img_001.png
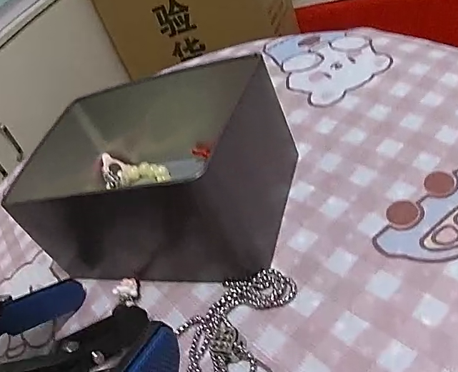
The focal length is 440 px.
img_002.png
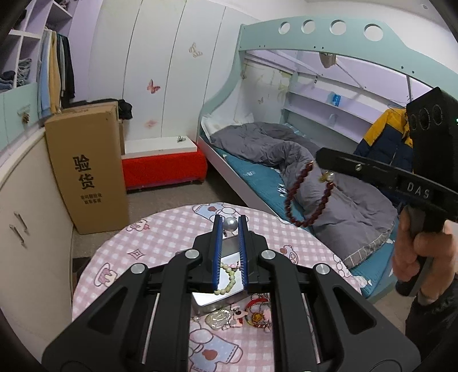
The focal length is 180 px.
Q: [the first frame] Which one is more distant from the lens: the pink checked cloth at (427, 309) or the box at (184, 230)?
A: The box sits farther back.
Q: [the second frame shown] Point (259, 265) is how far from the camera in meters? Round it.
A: The camera is 0.07 metres from point (259, 265).
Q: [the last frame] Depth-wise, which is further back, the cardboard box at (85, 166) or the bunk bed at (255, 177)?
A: The more distant is the bunk bed.
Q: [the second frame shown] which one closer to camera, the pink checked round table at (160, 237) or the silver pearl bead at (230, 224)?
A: The silver pearl bead is in front.
